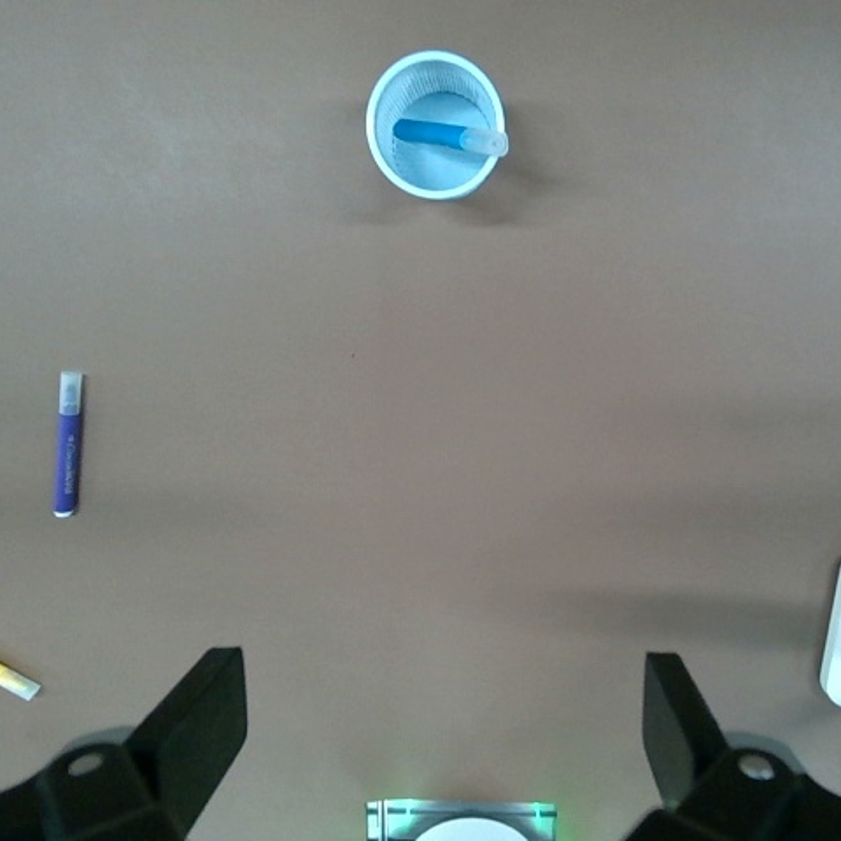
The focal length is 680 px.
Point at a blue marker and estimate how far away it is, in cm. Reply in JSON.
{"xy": [69, 421], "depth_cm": 57.4}
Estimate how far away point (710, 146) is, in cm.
53.3
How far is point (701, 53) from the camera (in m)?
0.515
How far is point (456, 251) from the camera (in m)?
0.552
